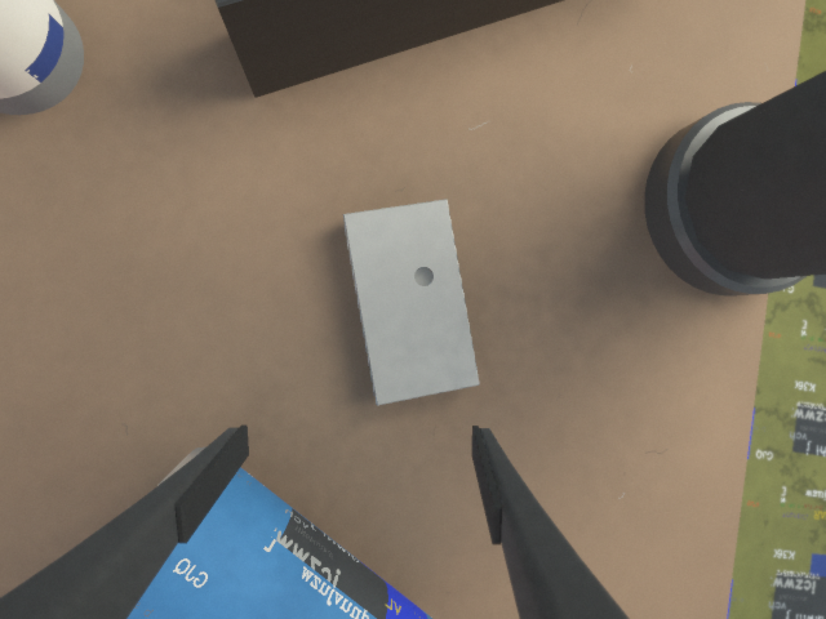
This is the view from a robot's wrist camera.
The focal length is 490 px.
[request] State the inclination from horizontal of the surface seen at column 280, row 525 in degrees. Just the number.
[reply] 74
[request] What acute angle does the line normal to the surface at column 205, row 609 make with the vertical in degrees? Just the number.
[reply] 16
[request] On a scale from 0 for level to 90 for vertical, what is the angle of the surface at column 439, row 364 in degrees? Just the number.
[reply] 0
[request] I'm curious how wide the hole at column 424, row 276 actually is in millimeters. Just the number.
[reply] 8
